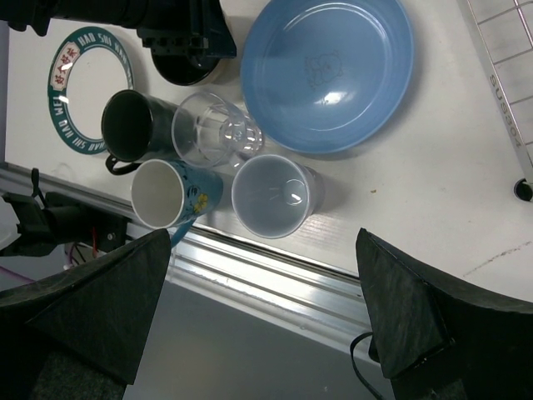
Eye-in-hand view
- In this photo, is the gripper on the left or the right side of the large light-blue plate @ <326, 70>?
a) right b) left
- b) left
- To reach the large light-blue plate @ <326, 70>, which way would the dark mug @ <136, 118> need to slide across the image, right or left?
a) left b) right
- b) right
